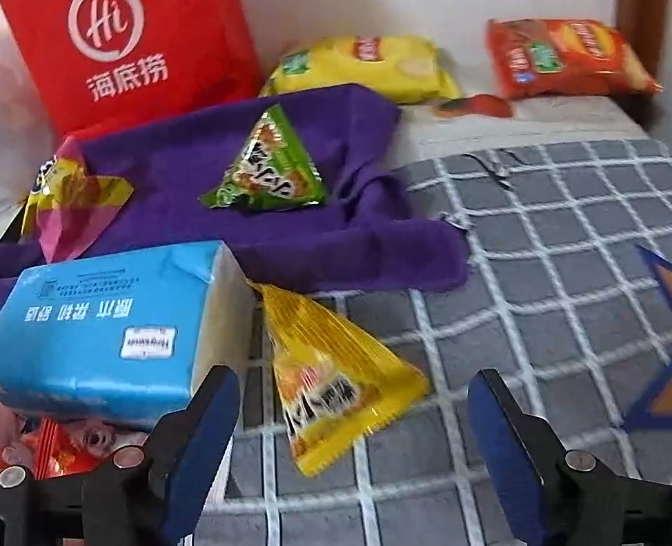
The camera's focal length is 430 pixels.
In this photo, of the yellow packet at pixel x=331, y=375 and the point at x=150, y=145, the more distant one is the point at x=150, y=145.
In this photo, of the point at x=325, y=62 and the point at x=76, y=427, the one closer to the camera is the point at x=76, y=427.
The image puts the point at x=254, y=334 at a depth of 23.5 cm.
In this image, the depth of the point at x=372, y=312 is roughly 23.2 cm.
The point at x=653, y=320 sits 18.9 cm from the camera.
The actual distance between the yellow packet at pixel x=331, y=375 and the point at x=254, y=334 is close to 7.7 cm.
